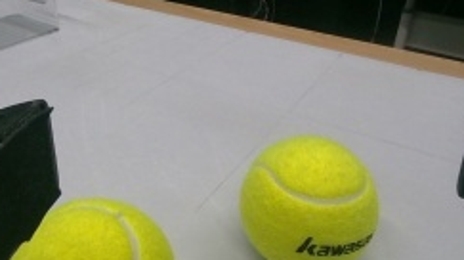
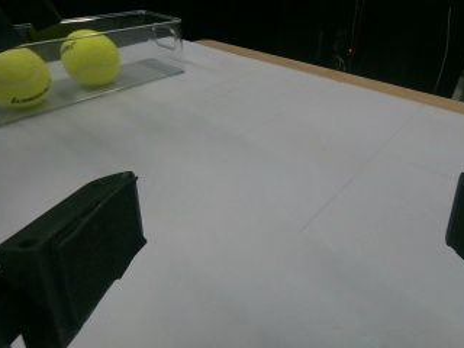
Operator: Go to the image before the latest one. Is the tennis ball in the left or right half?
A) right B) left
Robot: A) right
